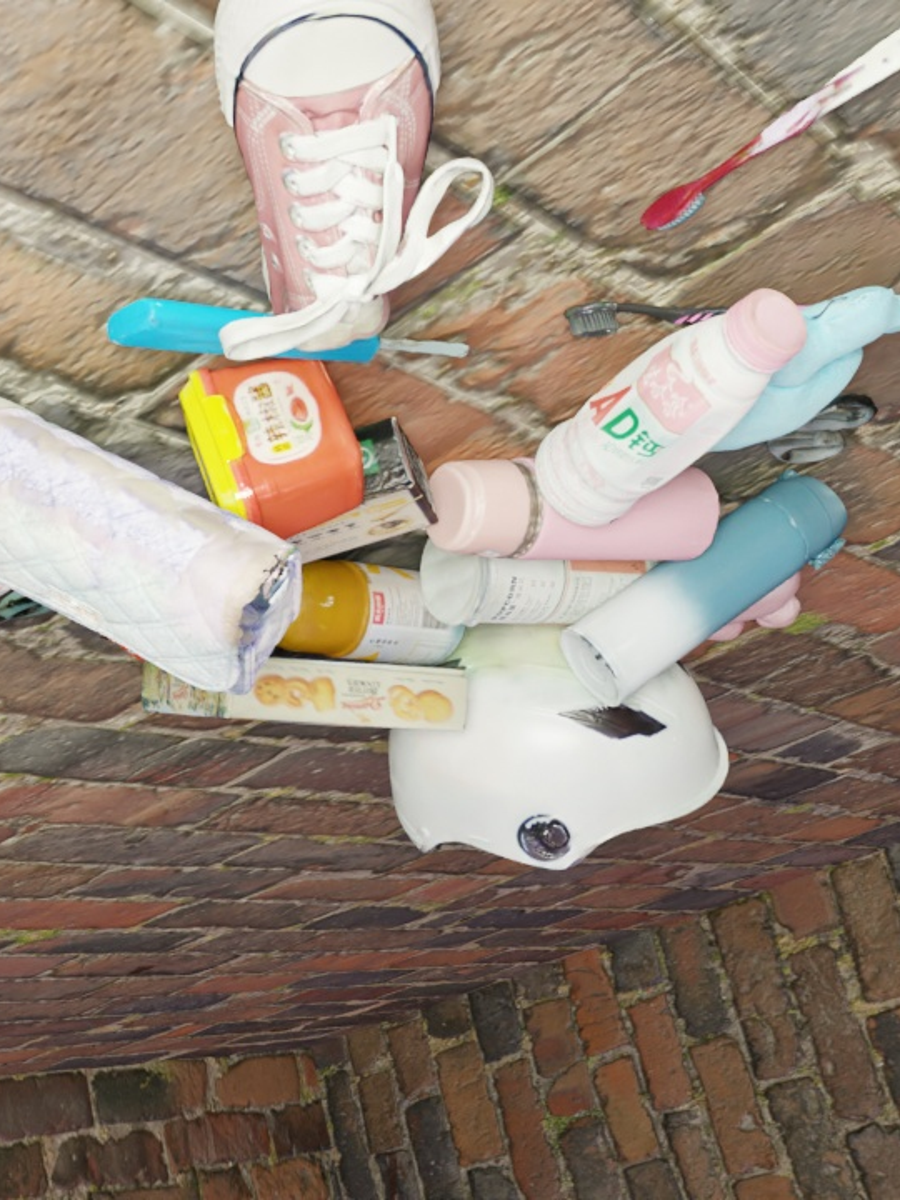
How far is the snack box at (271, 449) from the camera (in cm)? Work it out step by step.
Edge pixels: (193, 449), (360, 449)
Actual span parallel to the image plane: about 8.9 cm
Span in the image = 360 - 193 = 167 px
Focal length: about 1530 px
Distance from the camera = focal length * actual span / span in the image = 1530 * 8.9 / 167 = 81.5 cm
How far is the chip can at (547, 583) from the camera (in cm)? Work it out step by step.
Edge pixels: (422, 553), (644, 573)
Actual span parallel to the image plane: about 15.9 cm
Span in the image = sqrt((644 - 422)^2 + (573 - 553)^2) = 223 px
Distance from the camera = focal length * actual span / span in the image = 1530 * 15.9 / 223 = 109.1 cm
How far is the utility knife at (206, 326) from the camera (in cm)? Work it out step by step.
Edge pixels: (108, 319), (467, 351)
Actual span parallel to the image plane: about 18.3 cm
Span in the image = sqrt((467 - 108)^2 + (351 - 319)^2) = 360 px
Distance from the camera = focal length * actual span / span in the image = 1530 * 18.3 / 360 = 77.8 cm
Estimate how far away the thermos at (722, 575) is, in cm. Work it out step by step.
Edge pixels: (577, 678), (837, 495)
Actual span parallel to the image plane: about 22.1 cm
Span in the image = sqrt((837 - 577)^2 + (678 - 495)^2) = 318 px
Distance from the camera = focal length * actual span / span in the image = 1530 * 22.1 / 318 = 106.3 cm
